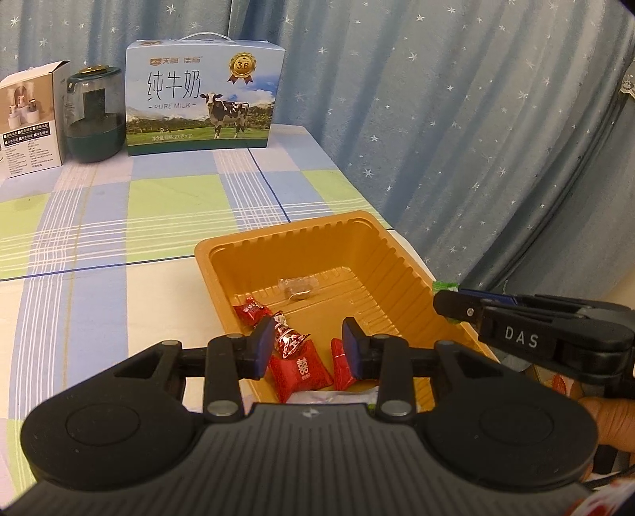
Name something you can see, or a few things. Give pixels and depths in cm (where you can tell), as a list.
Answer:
- white box [30, 119]
- dark green jar [93, 115]: 37.1 cm
- orange plastic tray [278, 234]: 29.9 cm
- red snack packet [300, 371]: 23.4 cm
- blue milk carton box [203, 99]: 44.1 cm
- clear-wrapped brown sweet [298, 287]

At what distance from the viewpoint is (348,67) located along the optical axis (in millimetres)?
630

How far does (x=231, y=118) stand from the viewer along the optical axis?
489 millimetres

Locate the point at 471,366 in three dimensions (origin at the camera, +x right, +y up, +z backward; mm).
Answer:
(51, -36, -78)

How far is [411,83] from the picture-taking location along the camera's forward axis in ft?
2.162

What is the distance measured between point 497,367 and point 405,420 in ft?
0.123

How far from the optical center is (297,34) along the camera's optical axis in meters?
0.545

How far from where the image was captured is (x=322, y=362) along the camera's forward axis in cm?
26.6

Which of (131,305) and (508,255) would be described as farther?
(508,255)

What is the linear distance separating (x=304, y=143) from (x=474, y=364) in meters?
0.610

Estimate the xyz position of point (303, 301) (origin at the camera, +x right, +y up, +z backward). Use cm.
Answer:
(-0.7, -5.5, -32.5)

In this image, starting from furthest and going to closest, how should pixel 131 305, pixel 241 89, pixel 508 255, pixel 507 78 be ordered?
1. pixel 508 255
2. pixel 507 78
3. pixel 241 89
4. pixel 131 305

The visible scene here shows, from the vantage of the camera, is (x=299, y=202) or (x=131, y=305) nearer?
(x=131, y=305)

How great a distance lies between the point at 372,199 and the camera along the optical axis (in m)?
0.912

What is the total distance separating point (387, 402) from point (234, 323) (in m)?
0.172

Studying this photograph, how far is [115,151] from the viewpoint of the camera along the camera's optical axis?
17.02 inches

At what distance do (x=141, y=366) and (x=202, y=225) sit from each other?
314mm

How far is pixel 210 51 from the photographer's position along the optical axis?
38.5 centimetres
